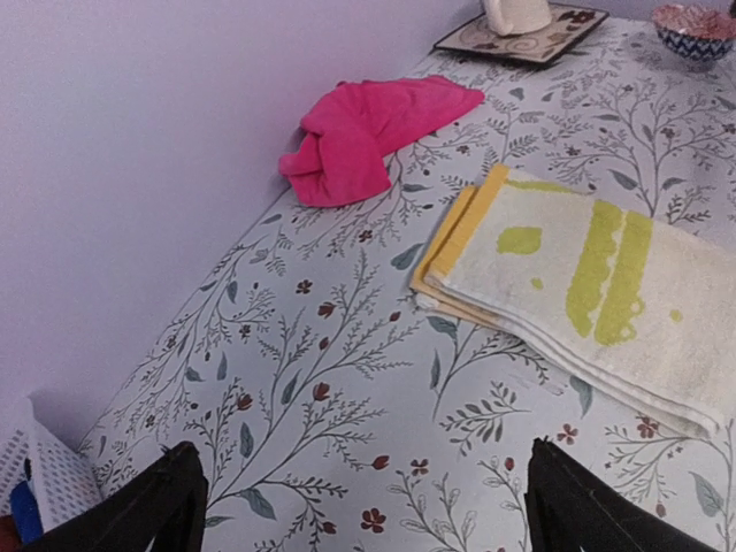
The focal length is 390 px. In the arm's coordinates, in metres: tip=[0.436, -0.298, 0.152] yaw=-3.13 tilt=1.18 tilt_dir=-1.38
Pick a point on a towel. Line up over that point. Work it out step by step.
Towel: pixel (343, 173)
Where the gripper would land: (463, 506)
Offset right in the image ~ -0.068 m
Offset up in the image ~ 0.290 m
Image right, in the arm's axes = (cos(yaw), sin(yaw)) = (cos(-3.13), sin(-3.13)) = (-1.000, -0.012)
Image up, in the arm's axes = (-sin(yaw), cos(yaw)) = (0.012, -1.000)
Move = offset right * image right + offset up * image up = -0.068 * (-1.000, -0.012) + 0.290 * (0.012, -1.000) = (0.071, -0.289) m
Target = tip + move = (0.436, -0.298) + (0.071, -0.289) = (0.507, -0.587) m
Length of the move = sqrt(0.071**2 + (-0.289)**2) = 0.298 m
Lined up before the move (within 0.02 m)? 0.298 >= 0.02, so no
